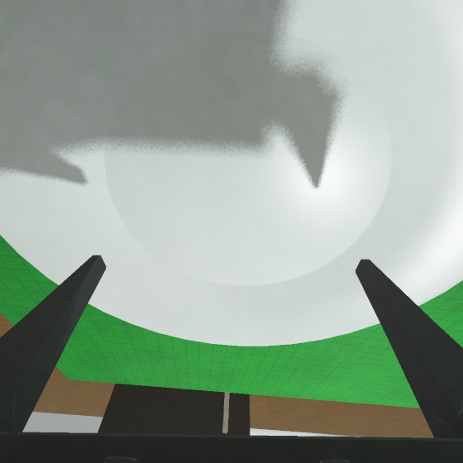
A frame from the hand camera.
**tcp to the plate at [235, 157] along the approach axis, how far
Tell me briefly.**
The plate is 3.5 cm ahead.

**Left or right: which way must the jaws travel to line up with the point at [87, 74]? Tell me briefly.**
My answer: left.

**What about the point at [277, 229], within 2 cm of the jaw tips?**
No.

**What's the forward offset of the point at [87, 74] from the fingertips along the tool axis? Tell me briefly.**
3.3 cm.

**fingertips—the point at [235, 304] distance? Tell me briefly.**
approx 8.4 cm

